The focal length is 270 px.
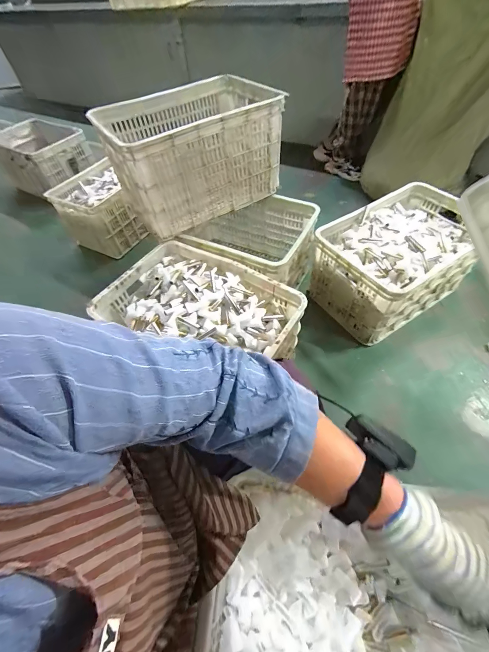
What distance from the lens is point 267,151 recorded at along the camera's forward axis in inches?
35.52

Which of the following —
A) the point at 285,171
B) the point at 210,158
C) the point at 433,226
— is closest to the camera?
the point at 210,158

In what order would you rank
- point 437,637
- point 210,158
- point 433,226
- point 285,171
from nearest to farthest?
1. point 437,637
2. point 210,158
3. point 433,226
4. point 285,171

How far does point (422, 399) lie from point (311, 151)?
1499mm

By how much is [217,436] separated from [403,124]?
1550 millimetres

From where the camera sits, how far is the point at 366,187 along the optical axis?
1.469 m

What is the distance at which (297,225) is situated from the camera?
106.9 cm

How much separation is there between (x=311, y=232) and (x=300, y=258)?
0.097 metres

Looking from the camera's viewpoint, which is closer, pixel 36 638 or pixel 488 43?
pixel 36 638

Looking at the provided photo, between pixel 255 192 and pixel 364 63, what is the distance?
2.579ft

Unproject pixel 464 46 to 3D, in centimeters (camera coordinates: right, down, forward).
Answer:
(78.7, -100.1, 98.2)

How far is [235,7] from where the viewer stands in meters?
1.500

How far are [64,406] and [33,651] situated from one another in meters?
0.185

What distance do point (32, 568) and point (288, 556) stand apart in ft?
1.885

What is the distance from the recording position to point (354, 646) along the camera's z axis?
1.645 ft

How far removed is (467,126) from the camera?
996 mm

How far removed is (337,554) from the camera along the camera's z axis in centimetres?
58.5

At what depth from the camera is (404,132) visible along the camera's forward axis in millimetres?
1224

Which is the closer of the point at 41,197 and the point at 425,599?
the point at 425,599

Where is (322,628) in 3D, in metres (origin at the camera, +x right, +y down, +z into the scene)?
(0.147, 0.572, 0.517)

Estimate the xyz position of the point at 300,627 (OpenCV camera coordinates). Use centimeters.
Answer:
(10.4, 56.3, 51.1)

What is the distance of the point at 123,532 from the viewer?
0.831 ft

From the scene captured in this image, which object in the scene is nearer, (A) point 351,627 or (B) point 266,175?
(A) point 351,627
